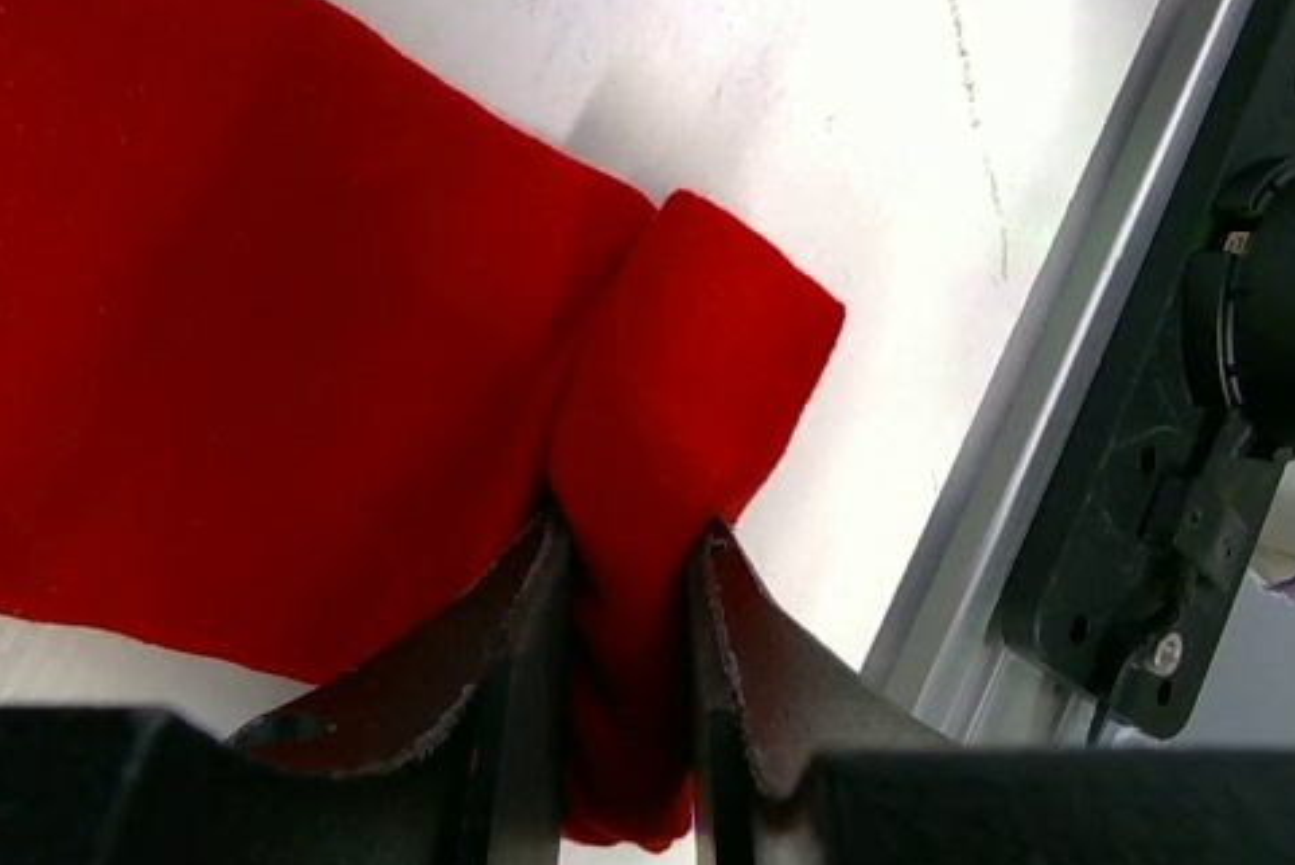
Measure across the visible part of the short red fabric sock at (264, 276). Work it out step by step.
Physical size: about 7.7 cm
Edges: (106, 625), (373, 36)
Apparent size = sqrt((373 - 106)^2 + (625 - 36)^2) = 647 px
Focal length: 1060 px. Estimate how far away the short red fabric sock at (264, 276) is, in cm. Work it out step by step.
Distance from the camera = focal length * physical size / apparent size = 1060 * 7.7 / 647 = 12.6 cm
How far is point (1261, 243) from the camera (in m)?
0.223
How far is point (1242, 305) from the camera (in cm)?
22.3
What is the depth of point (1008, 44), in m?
0.206
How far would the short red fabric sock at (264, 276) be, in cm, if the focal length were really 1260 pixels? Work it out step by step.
Distance from the camera = focal length * physical size / apparent size = 1260 * 7.7 / 647 = 15.0 cm
